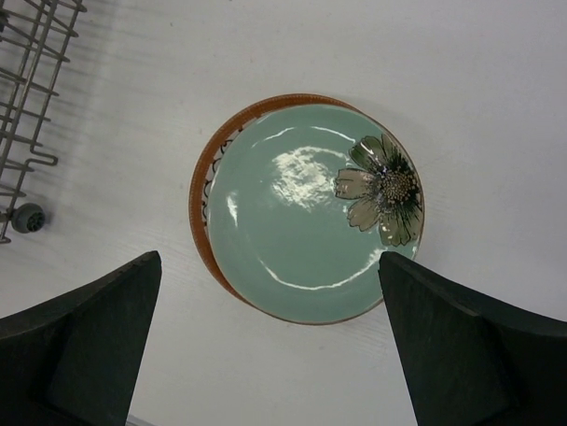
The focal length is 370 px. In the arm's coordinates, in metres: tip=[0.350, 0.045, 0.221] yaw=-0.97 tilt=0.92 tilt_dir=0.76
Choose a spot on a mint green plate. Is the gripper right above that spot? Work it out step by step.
Mint green plate: at (317, 190)
Where the gripper would land: (313, 243)
Offset right in the image ≈ 0.005 m
Offset up in the image ≈ 0.048 m
Image right, in the arm's axes = (cos(yaw), sin(yaw)) = (cos(-0.97), sin(-0.97)) = (0.565, -0.825)
Image up, in the arm's axes = (-sin(yaw), cos(yaw)) = (0.825, 0.565)
Move = offset right * image right + offset up * image up = 0.005 * (0.565, -0.825) + 0.048 * (0.825, 0.565) = (0.042, 0.023) m
Target = tip + move = (0.350, 0.045) + (0.042, 0.023) = (0.392, 0.068) m
Distance to move = sqrt(0.042^2 + 0.023^2) = 0.048 m
Lined up (within 0.02 m)? 0.048 >= 0.02, so no
